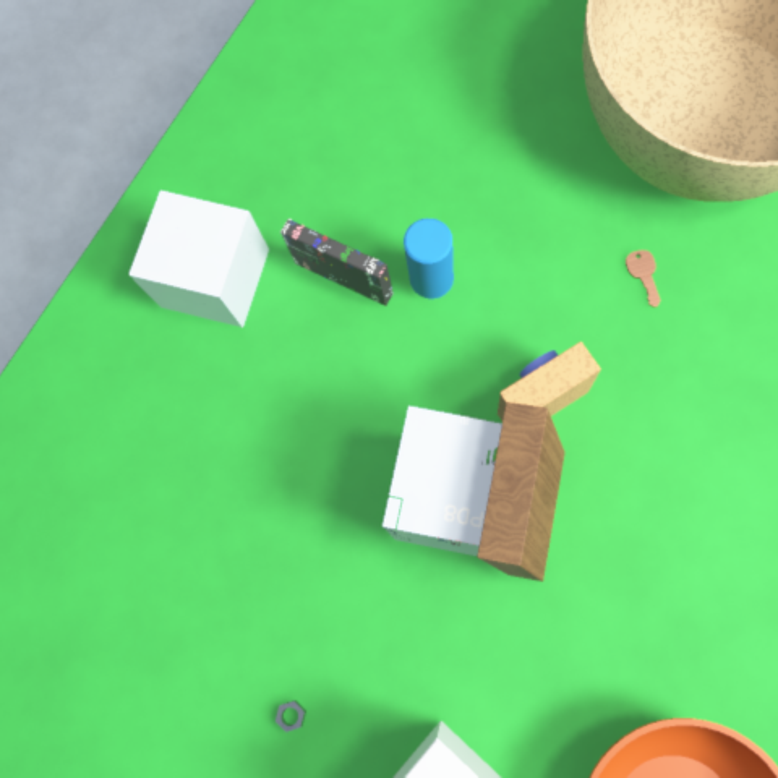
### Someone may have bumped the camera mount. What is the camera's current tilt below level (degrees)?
75

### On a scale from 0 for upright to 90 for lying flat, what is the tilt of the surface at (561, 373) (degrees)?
90

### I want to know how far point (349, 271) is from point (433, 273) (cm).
6

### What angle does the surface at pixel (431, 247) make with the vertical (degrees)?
90

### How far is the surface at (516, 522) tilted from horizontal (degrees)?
11

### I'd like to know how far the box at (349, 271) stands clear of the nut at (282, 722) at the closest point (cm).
27

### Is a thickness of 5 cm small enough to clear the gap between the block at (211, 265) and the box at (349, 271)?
no

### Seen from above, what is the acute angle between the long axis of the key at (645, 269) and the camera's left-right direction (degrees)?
76

